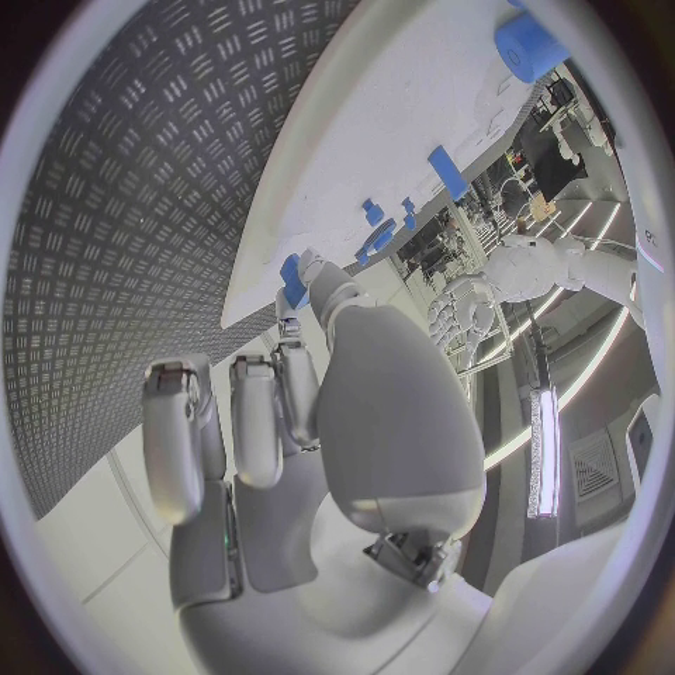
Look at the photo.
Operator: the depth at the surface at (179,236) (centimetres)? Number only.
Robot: 6.2
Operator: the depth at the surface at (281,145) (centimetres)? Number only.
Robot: 6.1
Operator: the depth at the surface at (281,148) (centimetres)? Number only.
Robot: 6.2
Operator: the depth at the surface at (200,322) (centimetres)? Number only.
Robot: 13.4
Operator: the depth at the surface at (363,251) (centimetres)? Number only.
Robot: 28.5
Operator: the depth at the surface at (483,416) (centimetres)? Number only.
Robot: 207.1
